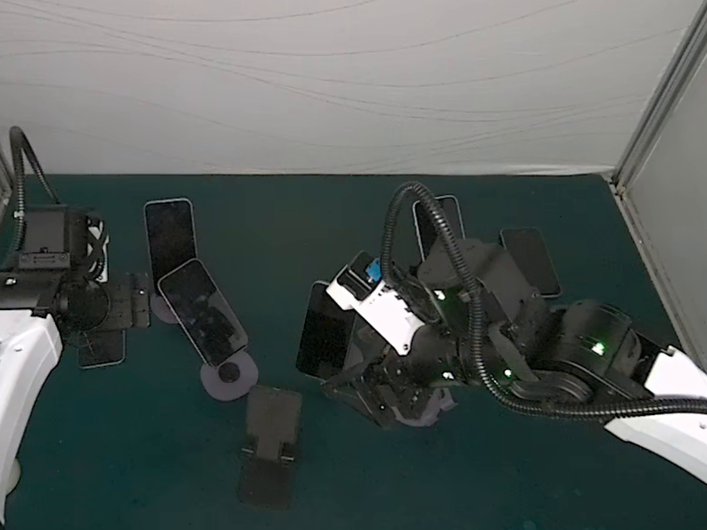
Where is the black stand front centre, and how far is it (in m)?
(270, 485), 0.871 m
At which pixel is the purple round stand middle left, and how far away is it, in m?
(235, 378), 0.975 m
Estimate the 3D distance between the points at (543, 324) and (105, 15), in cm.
81.1
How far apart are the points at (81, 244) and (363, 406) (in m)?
0.33
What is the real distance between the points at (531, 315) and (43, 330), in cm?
39.7
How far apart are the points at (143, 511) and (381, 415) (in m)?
0.43
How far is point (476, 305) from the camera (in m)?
0.48
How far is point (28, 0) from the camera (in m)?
0.99
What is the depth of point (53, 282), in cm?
58.0
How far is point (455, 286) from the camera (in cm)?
48.7
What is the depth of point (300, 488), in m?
0.88
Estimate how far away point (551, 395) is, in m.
0.46
